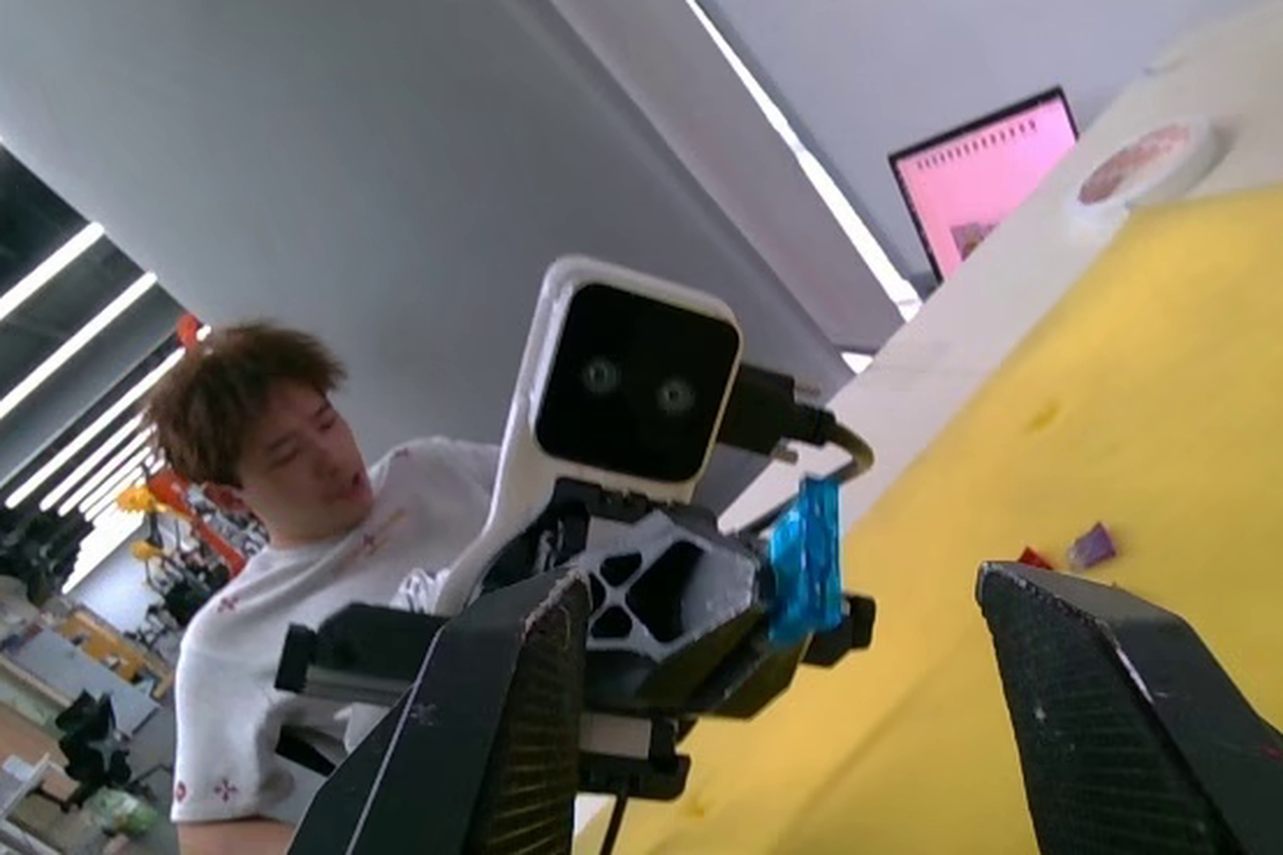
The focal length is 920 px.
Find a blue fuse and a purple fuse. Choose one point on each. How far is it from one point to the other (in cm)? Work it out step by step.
Blue fuse: pixel (804, 545), depth ≈ 11.0 cm
Purple fuse: pixel (1091, 550), depth ≈ 36.4 cm
Offset across the image ≈ 14.4 cm
Depth offset = 36.4 - 11.0 = 25.4 cm
Straight-line distance = √(offset across the image² + depth offset²) = √(14.4² + 25.4²) = 29.2 cm
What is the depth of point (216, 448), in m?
0.936
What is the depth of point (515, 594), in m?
0.088
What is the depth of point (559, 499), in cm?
19.3
